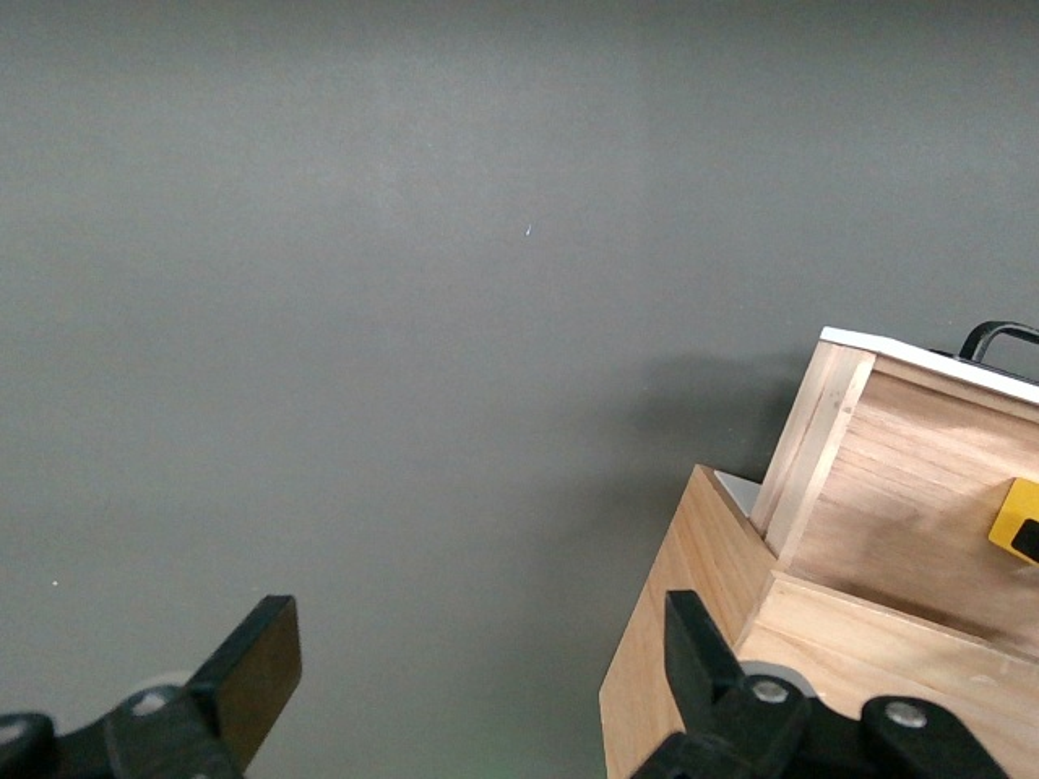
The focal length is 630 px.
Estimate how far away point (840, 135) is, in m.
0.502
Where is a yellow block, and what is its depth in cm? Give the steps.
Location: (1015, 531)
Edges: (1013, 482), (1013, 554)
Size in the image = 554 − 482 = 72 px
Physical size ≈ 5.1 cm
Distance = focal length × physical size / size in the image = 630 × 5.1 / 72 = 44.6 cm
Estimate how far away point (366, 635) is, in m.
0.623
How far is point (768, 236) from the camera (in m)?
0.522
